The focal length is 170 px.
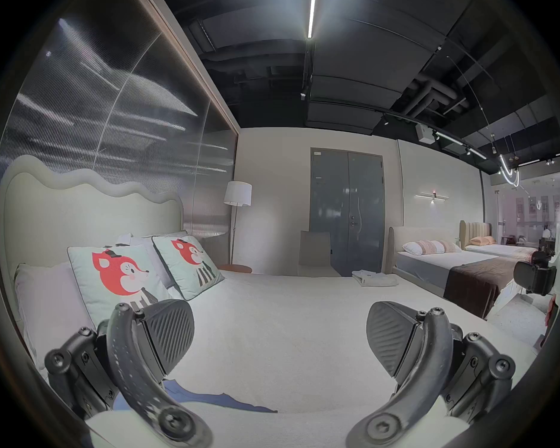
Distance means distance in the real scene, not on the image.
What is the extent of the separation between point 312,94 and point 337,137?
1.097m

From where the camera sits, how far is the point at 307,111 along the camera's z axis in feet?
7.991

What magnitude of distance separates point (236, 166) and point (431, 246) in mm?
3832

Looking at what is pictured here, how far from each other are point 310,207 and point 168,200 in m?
2.220

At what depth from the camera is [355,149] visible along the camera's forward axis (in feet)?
9.262

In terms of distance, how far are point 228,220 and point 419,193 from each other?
12.467ft

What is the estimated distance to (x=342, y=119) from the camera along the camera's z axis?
2.534 meters

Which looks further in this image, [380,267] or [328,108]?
[380,267]

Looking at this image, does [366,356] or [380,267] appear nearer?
[366,356]

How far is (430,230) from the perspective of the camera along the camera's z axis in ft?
8.209

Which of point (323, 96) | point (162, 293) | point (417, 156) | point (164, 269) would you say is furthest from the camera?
point (417, 156)

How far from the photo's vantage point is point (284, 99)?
293.0cm

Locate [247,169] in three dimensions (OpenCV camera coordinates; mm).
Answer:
(-601, -1000, 2973)

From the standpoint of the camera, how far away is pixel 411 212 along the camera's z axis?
271.6cm

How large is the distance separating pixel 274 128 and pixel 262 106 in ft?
2.188

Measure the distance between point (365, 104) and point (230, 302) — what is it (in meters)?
2.979

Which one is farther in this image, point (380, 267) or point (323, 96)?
point (380, 267)

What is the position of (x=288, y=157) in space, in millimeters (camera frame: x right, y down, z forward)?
(146, -1199, 2919)

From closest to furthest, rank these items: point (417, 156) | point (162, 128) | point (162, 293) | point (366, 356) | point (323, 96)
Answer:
point (366, 356), point (162, 293), point (162, 128), point (323, 96), point (417, 156)

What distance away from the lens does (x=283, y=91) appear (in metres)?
2.893

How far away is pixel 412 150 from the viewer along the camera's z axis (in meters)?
2.694

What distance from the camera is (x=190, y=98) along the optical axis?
1.339 m

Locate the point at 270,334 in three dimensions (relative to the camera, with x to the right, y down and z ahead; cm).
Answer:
(-3.8, 42.2, 55.9)
